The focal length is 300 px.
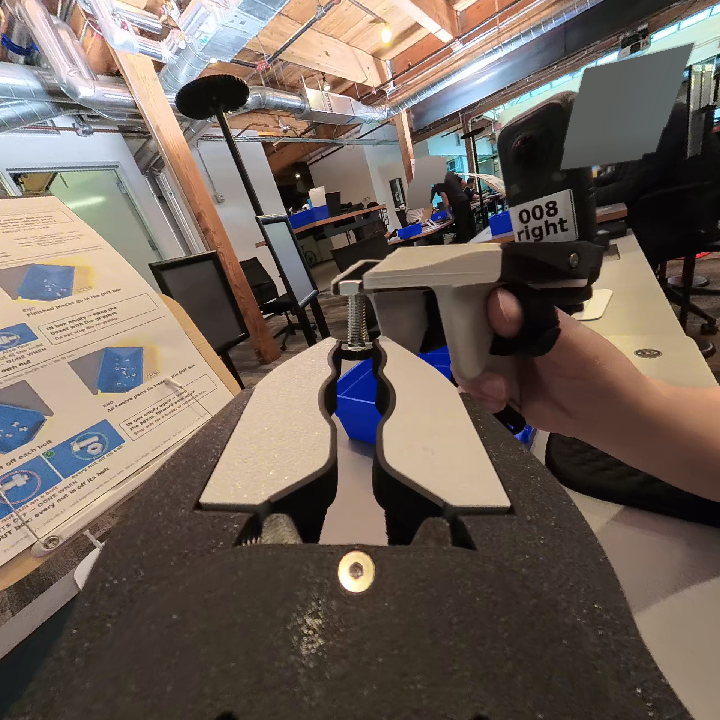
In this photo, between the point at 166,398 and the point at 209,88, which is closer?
the point at 166,398

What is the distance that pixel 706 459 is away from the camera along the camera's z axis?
0.652 ft

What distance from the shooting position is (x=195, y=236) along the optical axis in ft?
14.153

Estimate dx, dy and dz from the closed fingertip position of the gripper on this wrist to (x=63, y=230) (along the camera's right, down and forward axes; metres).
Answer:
(-0.428, -0.179, 0.293)

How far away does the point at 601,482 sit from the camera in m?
0.327

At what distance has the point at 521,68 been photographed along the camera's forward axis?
455.1cm

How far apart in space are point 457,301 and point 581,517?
0.085 metres

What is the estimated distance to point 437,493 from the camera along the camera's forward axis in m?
0.066

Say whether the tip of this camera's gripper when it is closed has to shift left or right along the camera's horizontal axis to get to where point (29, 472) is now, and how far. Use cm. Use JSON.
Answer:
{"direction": "left", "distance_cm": 34.6}

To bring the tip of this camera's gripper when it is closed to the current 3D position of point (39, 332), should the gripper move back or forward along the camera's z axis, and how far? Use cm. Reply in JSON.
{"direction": "forward", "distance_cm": 21.3}

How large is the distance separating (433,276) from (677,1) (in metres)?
6.647

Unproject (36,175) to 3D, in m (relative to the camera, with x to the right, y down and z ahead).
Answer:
(-3.223, -1.838, 3.007)

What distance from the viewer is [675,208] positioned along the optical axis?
1442 millimetres

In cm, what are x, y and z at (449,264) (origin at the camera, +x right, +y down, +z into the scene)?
(3.4, -3.7, 11.6)

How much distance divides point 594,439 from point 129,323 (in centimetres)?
53.7

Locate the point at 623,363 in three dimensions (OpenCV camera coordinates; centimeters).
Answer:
(15.9, 0.2, 18.2)

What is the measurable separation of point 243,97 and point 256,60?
2736mm

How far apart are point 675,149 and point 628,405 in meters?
1.903

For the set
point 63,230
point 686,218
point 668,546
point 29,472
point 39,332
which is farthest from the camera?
point 686,218

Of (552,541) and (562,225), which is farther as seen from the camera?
(562,225)

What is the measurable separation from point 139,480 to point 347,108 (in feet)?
20.015

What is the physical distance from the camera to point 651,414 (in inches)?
7.49

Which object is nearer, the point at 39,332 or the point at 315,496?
the point at 315,496

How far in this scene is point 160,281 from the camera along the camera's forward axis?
0.827 metres

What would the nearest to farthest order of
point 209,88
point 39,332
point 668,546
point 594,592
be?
point 594,592 → point 668,546 → point 39,332 → point 209,88

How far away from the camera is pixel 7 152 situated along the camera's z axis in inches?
104.24

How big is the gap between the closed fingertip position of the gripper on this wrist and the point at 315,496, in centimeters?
8.4
